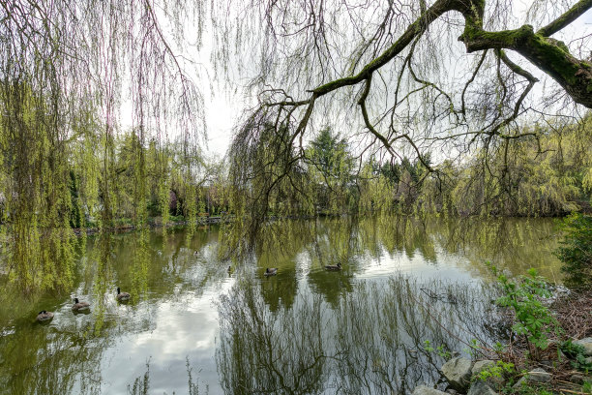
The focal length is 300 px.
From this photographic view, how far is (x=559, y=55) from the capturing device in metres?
1.95

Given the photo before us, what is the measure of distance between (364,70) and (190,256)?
792 cm

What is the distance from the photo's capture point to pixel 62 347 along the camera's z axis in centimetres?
373

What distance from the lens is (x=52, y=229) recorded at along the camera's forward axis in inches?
54.1

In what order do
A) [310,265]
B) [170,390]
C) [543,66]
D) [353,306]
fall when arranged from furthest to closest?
[310,265] > [353,306] > [170,390] > [543,66]

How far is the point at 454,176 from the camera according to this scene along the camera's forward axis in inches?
161

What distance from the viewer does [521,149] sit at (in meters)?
3.20

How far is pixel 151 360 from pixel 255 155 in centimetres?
266

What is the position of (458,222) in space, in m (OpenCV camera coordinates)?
(2.20, 0.33, 4.11)

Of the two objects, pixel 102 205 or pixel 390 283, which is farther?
pixel 390 283

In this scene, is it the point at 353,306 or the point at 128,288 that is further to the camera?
the point at 128,288

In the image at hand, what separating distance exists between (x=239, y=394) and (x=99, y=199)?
214 centimetres

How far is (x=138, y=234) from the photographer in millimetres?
1507

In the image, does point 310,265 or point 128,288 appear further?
point 310,265

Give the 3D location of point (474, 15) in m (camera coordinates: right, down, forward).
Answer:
(1.26, -1.29, 2.14)

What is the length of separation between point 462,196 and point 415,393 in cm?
235

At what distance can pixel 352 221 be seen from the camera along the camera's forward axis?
11.1 feet

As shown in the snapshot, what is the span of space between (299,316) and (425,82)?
3.37m

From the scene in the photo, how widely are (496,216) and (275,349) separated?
309 cm

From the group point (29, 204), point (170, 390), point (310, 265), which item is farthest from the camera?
point (310, 265)

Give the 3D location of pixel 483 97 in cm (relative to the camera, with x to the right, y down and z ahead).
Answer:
(185, -99, 299)

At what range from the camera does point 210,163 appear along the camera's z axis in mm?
3066

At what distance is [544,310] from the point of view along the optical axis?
1.76 metres
